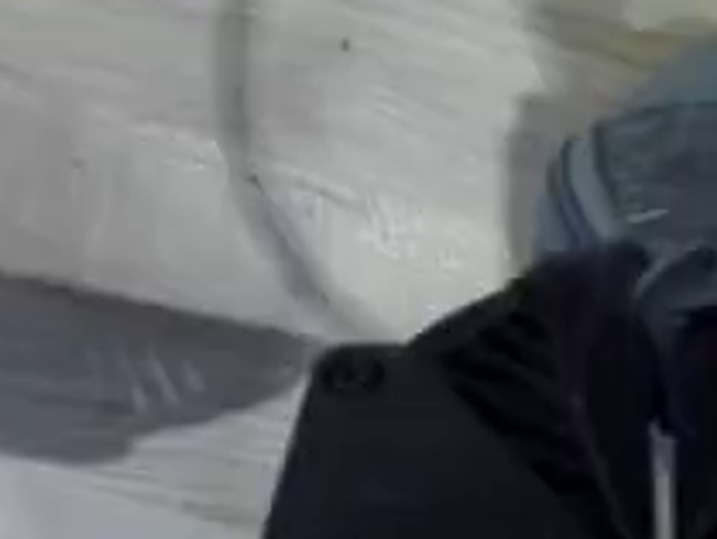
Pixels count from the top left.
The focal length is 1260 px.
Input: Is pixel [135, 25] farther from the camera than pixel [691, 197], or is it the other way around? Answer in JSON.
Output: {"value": "pixel [135, 25]"}
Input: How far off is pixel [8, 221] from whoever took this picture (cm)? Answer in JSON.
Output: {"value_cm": 30.5}
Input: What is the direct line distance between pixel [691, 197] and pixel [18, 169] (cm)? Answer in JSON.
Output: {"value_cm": 16.1}
